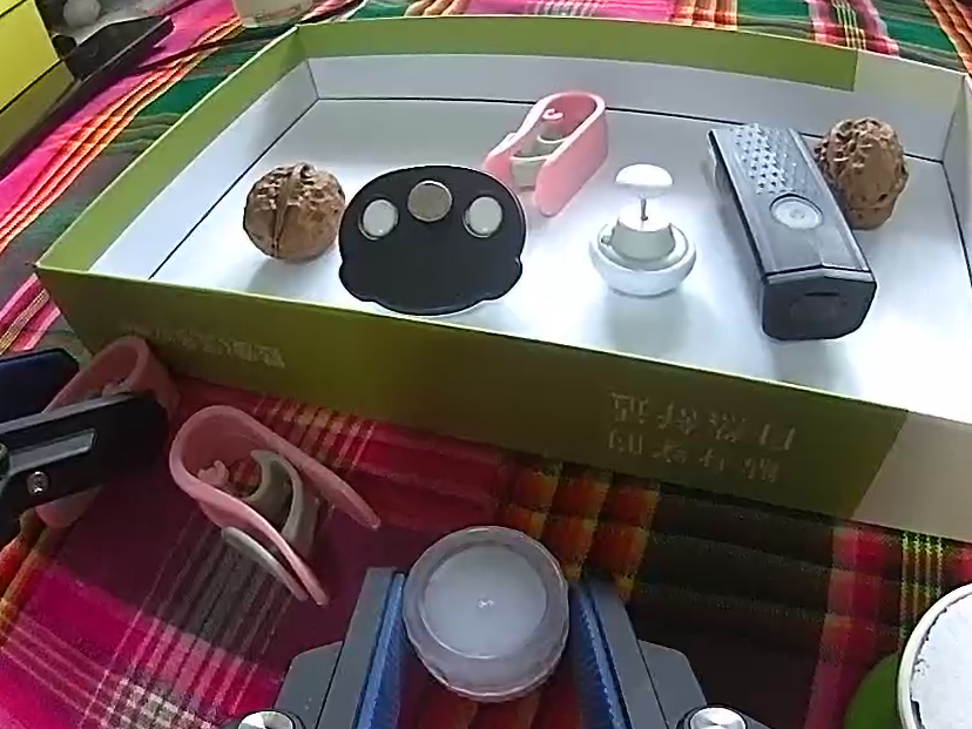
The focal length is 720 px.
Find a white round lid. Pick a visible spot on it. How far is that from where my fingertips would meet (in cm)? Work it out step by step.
Where the fingertips would meet: at (485, 609), depth ≈ 12.9 cm
White round lid: at (488, 620), depth ≈ 11.5 cm
Forward = object depth - fingertip depth = 11.5 - 12.9 = -1.4 cm
Right of the fingertips ≈ 0.0 cm
Down from the fingertips ≈ -0.2 cm
Distance = √(forward² + right² + down²) = √((-1.4)² + 0.0² + (-0.2)²) = 1.4 cm
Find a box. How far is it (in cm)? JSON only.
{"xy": [939, 419], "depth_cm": 9.9}
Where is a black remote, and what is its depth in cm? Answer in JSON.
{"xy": [815, 276], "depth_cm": 14.0}
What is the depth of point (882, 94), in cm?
18.6
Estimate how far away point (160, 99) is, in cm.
31.4
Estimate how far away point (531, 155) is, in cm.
20.4
